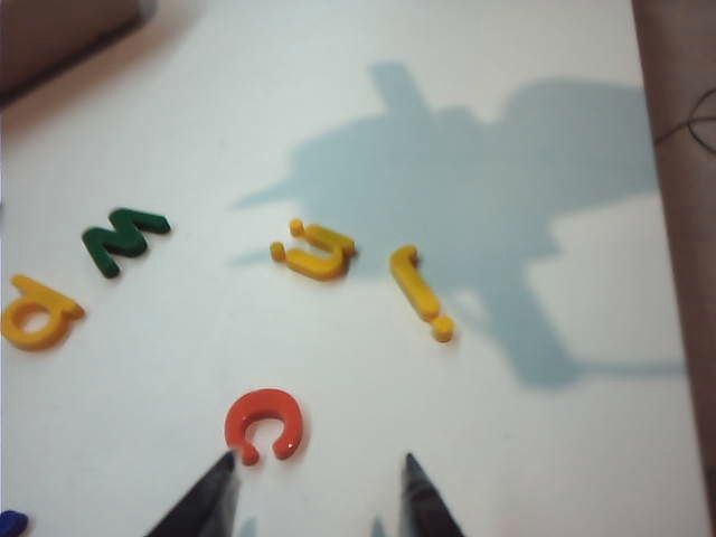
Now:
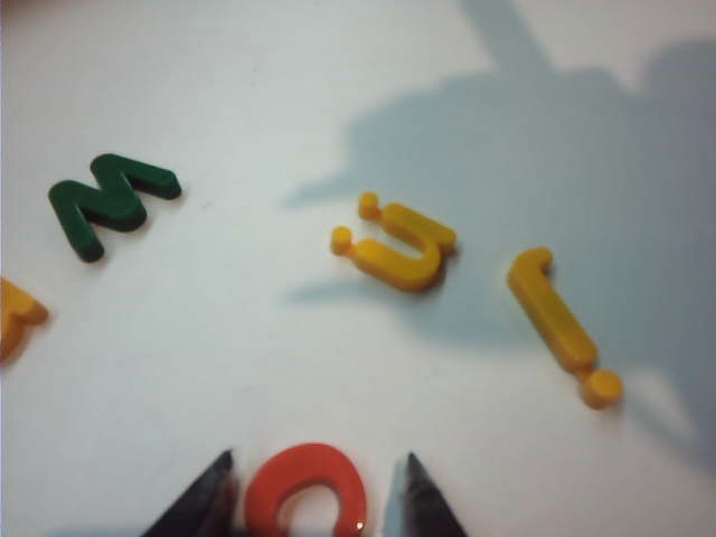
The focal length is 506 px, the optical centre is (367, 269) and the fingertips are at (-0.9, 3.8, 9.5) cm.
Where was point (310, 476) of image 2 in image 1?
[264, 409]
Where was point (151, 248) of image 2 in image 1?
[151, 267]
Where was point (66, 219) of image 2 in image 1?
[93, 252]
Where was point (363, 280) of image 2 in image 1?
[293, 276]
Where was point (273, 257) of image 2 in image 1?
[233, 266]
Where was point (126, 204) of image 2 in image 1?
[133, 239]
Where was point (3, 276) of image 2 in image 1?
[54, 289]
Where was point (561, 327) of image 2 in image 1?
[418, 292]
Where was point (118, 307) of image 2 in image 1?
[130, 305]
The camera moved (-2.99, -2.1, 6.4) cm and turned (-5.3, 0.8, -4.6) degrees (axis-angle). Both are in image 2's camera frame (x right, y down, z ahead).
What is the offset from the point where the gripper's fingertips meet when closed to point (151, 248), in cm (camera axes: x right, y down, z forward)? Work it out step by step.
In image 1: (151, 267)
Lens distortion: small
Corrected for the turn = (151, 267) rotated by (5.3, -0.8, 4.6) degrees = (144, 202)
Shift in y = 202 − 248 = -46 px
Pixels from centre = 202 − 269 = -67 px
Depth = (focal length × move down − pixels from centre × move ahead) / shift = (506 × (-2.1) − (-67) × 6.4) / (-46) = (-1062.6 − (-428.8)) / (-46) = -633.8 / (-46) = 13.8 cm
Right of the camera = (x − centre x) × depth / focal length = (151 − 367) × 13.8 / 506 = -5.9 cm
Down from the camera = (y − centre y) × depth / focal length = (248 − 269) × 13.8 / 506 = -0.6 cm
From the fingertips = (right, down, depth) − fingertips = (-5.9, -0.6, 13.8) − (-0.9, 3.8, 9.5) = (-5.0, -4.4, 4.3) cm
Between the fingers? no
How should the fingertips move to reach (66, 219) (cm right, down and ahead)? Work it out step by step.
In image 1: (93, 252)
Lens distortion: small
Corrected for the turn = (93, 252) rotated by (5.3, -0.8, 4.6) degrees = (85, 182)
Shift in y = 182 − 219 = -37 px
Pixels from centre = 182 − 269 = -87 px
Depth = (focal length × move down − pixels from centre × move ahead) / shift = (506 × (-2.1) − (-87) × 6.4) / (-37) = (-1062.6 − (-556.8)) / (-37) = -505.8 / (-37) = 13.7 cm
Right of the camera = (x − centre x) × depth / focal length = (66 − 367) × 13.7 / 506 = -8.1 cm
Down from the camera = (y − centre y) × depth / focal length = (219 − 269) × 13.7 / 506 = -1.4 cm
From the fingertips = (right, down, depth) − fingertips = (-8.1, -1.4, 13.7) − (-0.9, 3.8, 9.5) = (-7.2, -5.2, 4.2) cm
Between the fingers? no
